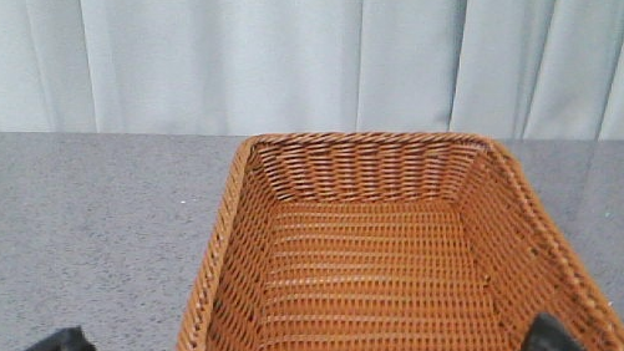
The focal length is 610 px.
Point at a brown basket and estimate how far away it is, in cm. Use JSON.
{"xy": [387, 274], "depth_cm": 47.9}
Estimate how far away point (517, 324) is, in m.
0.411
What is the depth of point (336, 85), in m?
0.724
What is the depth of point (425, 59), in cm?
70.7
